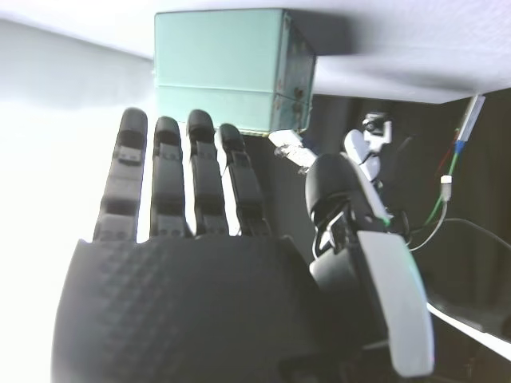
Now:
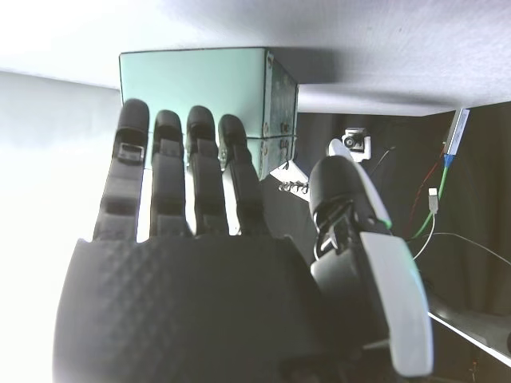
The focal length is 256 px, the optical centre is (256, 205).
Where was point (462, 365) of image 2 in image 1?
[460, 358]
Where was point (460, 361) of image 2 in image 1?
[458, 355]
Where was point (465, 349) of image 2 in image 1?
[465, 343]
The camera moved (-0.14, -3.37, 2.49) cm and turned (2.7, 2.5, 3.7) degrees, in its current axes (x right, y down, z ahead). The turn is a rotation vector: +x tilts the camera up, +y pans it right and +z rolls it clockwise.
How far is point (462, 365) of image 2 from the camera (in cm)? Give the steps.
Match in image 1: (460, 358)
Lens distortion: too large to triangulate
Depth ~ 120.9 cm
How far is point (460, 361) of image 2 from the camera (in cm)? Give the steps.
Match in image 1: (458, 355)
Lens distortion: too large to triangulate
Depth ~ 121.0 cm
